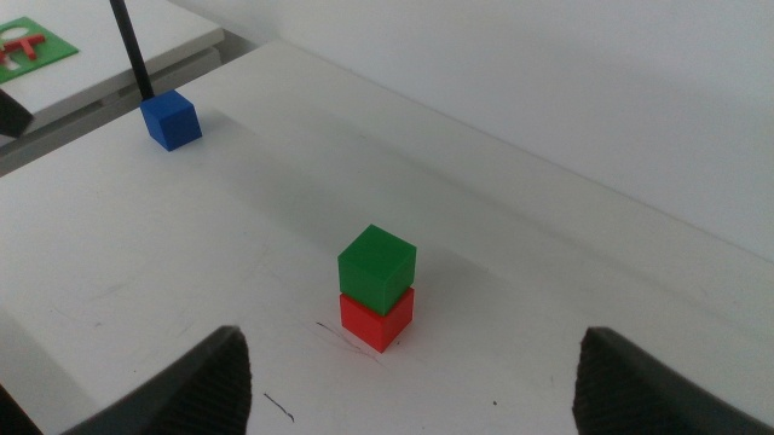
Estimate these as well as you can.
### If a point cloud filter discards everything beyond a cutoff distance, which of the green cube @ <377, 261> or the blue cube @ <167, 109> could survive while the other is cut?
A: the blue cube B: the green cube
B

### If the red cube @ <375, 328> drifted to the right in the image and the green card @ <52, 50> didn't move, would the two get closer horizontally?
A: yes B: no
B

### Starting at the green card @ <52, 50> in the picture, which direction, right or left, leads horizontally to the green cube @ <377, 261>?
A: left B: right
B

### If each object's y is its pixel distance from the top edge of the image, which is nearer zero, the green cube @ <377, 261> or the green card @ <52, 50>?
A: the green cube B: the green card
B

